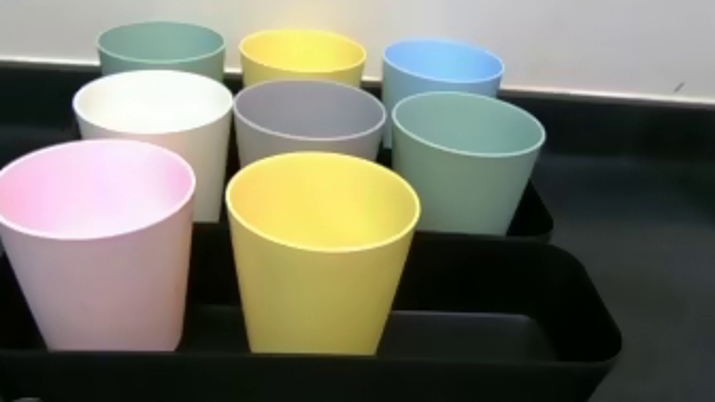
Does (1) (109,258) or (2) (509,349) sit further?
(2) (509,349)

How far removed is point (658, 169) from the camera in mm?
522

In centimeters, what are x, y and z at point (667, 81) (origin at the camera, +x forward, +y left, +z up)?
(50.8, -22.5, 8.6)

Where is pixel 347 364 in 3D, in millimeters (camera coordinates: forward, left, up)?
(260, 4, -63)

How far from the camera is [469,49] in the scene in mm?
447

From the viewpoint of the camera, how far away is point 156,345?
279 millimetres

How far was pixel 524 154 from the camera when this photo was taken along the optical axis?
32.3 cm

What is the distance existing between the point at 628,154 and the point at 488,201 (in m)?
0.234

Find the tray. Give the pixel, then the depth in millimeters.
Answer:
[303, 383], 264 millimeters

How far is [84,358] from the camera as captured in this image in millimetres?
248

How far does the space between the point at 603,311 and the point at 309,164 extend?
0.143 meters

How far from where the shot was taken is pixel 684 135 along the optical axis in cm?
51.5

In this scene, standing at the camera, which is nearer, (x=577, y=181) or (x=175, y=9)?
(x=175, y=9)

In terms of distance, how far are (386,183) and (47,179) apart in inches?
5.37

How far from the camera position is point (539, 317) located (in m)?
0.342

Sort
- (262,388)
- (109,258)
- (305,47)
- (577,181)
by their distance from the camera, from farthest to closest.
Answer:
1. (577,181)
2. (305,47)
3. (262,388)
4. (109,258)

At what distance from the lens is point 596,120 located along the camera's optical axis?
50.3 centimetres

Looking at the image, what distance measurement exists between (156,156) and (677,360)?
0.881 ft
